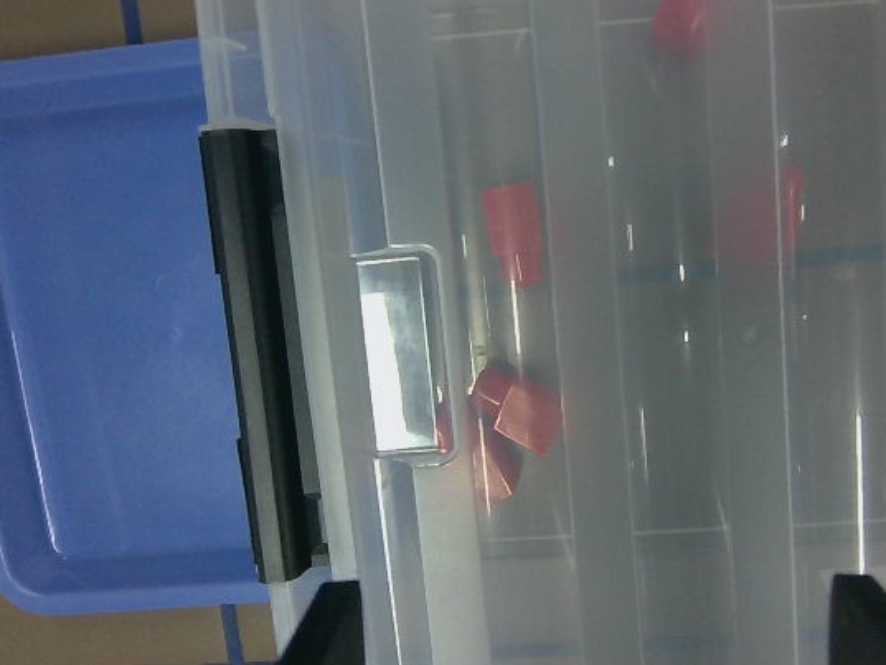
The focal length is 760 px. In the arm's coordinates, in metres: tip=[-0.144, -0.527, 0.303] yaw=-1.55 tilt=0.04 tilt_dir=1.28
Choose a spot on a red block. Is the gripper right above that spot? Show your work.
Red block: at (512, 208)
Spot straight below the gripper: (577, 364)
Error right in the picture ≈ -0.036 m
Error up in the picture ≈ 0.093 m
Picture right, in the arm's axes = (cos(yaw), sin(yaw)) = (cos(-1.55), sin(-1.55)) = (0.021, -1.000)
Picture up, in the arm's axes = (-sin(yaw), cos(yaw)) = (1.000, 0.021)
Move = error right × picture right + error up × picture up = -0.036 × (0.021, -1.000) + 0.093 × (1.000, 0.021) = (0.092, 0.038) m
New position = tip + move = (-0.144, -0.527) + (0.092, 0.038) = (-0.052, -0.489) m
Length of the move = √(0.092² + 0.038²) = 0.100 m
Lined up (within 0.02 m)? 0.100 ≥ 0.02, so no
